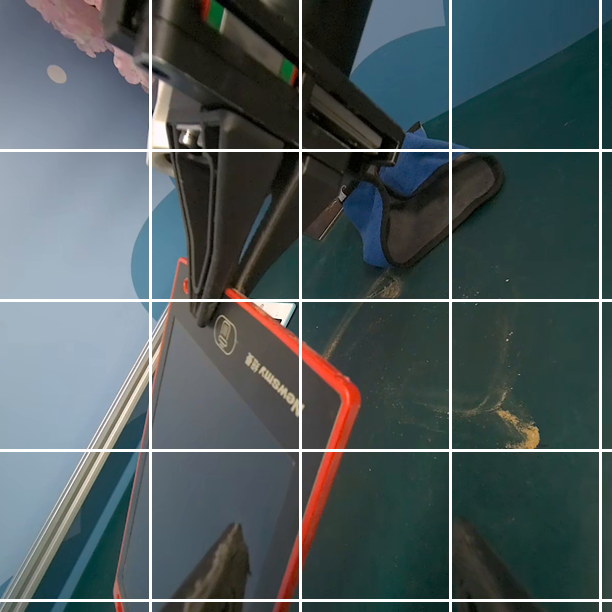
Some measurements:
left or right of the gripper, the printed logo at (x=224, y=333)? left
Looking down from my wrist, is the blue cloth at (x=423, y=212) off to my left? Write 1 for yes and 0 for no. 0
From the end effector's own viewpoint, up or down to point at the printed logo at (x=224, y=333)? up
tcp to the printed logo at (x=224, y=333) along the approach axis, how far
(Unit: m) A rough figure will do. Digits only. 0.06
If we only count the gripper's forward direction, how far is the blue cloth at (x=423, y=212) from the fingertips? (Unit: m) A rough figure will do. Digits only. 0.35
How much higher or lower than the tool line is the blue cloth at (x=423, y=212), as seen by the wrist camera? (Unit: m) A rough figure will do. up by 0.02
